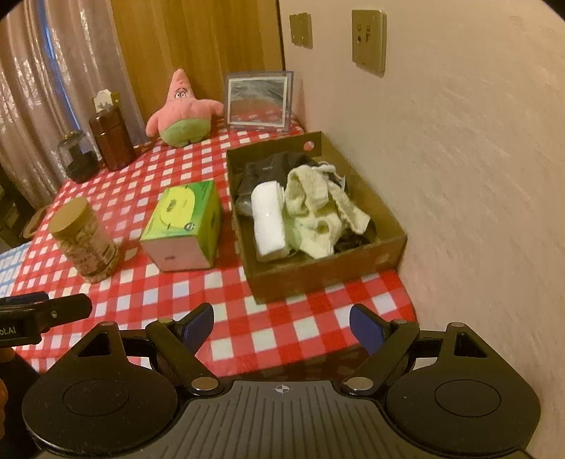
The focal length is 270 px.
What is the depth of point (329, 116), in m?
0.501
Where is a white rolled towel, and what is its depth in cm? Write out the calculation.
Location: (267, 219)
Edge pixels: (253, 223), (283, 219)
Size in the image = √((283 - 253)² + (223 - 219)²) = 30 px
Actual size ≈ 4.6 cm
Depth = focal length × actual size / size in the image = 270 × 4.6 / 30 = 41.4 cm
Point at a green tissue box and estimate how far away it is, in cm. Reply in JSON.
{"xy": [184, 222], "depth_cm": 35.6}
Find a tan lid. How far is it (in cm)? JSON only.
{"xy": [69, 216], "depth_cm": 34.1}
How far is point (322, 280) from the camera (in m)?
0.342
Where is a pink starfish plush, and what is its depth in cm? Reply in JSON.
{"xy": [182, 111], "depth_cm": 64.3}
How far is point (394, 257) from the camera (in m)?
0.347
